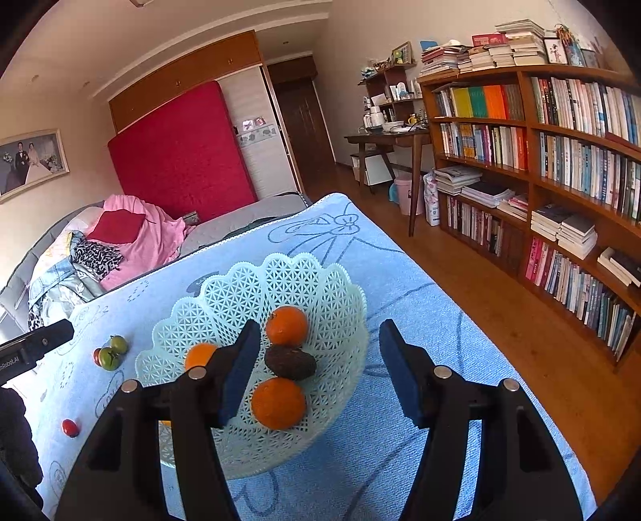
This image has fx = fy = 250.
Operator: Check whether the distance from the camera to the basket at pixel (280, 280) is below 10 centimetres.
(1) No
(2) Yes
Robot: (1) No
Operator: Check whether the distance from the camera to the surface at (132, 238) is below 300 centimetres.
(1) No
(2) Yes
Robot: (2) Yes
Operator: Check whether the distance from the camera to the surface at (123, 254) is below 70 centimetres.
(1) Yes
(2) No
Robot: (2) No
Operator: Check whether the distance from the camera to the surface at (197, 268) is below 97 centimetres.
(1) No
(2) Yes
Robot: (2) Yes
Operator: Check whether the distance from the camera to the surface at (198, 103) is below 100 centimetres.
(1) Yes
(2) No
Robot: (2) No
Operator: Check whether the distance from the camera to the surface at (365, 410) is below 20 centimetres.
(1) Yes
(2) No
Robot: (1) Yes
